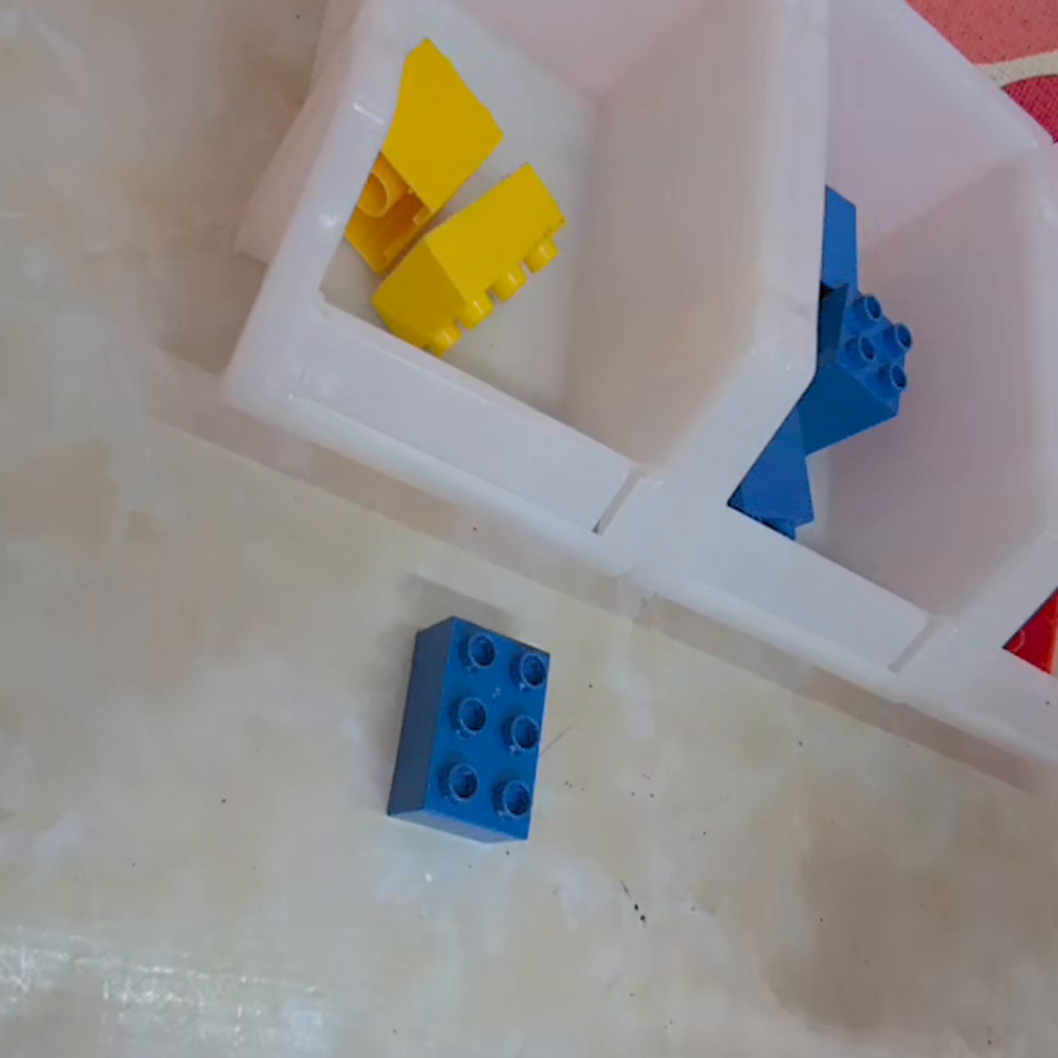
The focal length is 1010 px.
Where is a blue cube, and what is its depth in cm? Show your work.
Position in the image: (466, 772)
Endpoints: (456, 833), (490, 632)
Apparent size = √((490 - 456)² + (833 - 632)²) = 204 px
Physical size ≈ 4.9 cm
Depth = focal length × physical size / apparent size = 1010 × 4.9 / 204 = 24.3 cm
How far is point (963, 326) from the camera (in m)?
0.343
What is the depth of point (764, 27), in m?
0.279
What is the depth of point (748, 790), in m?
0.328
